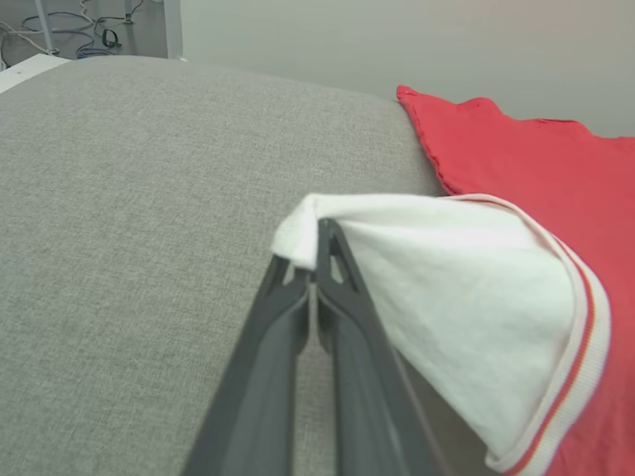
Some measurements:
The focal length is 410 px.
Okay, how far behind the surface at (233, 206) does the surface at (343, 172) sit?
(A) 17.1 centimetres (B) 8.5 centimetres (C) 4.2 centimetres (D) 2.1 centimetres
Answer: C
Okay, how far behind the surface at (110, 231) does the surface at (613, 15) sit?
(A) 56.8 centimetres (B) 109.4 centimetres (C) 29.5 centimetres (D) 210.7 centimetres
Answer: C
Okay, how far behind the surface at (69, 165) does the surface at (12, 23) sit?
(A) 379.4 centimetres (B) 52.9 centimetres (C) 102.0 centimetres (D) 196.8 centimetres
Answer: C
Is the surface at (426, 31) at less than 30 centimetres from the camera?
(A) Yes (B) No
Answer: B
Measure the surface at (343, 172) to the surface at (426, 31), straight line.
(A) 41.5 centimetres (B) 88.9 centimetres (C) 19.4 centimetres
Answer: A
